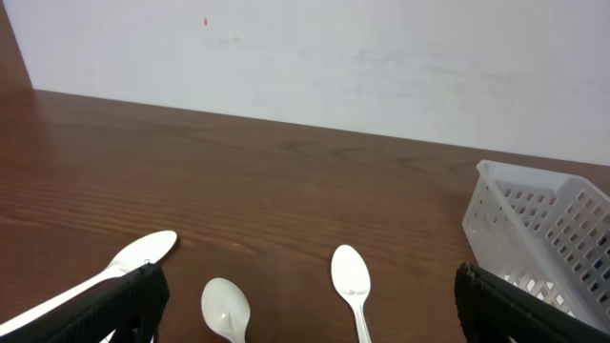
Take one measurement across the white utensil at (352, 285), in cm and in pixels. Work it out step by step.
Physical size ≈ 7.6 cm
Edge pixels: (340, 247), (365, 322)
Size in pixels = √((365 − 340)² + (322 − 247)²) = 79 px
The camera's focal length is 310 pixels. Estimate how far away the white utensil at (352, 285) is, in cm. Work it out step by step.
Depth = focal length × physical size ÷ size in pixels = 310 × 7.6 ÷ 79 = 29.8 cm
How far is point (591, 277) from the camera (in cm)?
31.1
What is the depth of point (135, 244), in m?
0.297
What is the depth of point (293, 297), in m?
0.283
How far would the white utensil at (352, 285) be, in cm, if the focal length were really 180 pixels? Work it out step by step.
Depth = focal length × physical size ÷ size in pixels = 180 × 7.6 ÷ 79 = 17.3 cm
